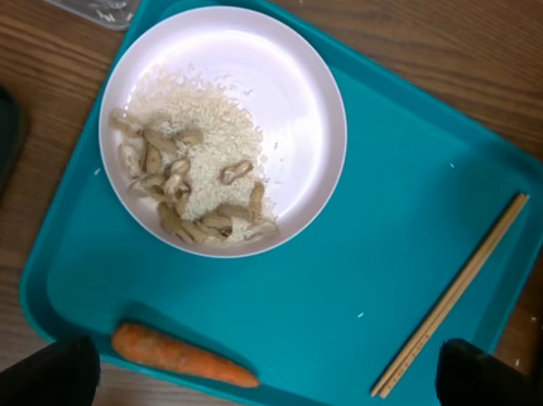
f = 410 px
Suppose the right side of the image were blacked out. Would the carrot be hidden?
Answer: No.
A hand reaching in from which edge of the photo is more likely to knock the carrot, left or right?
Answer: Left.
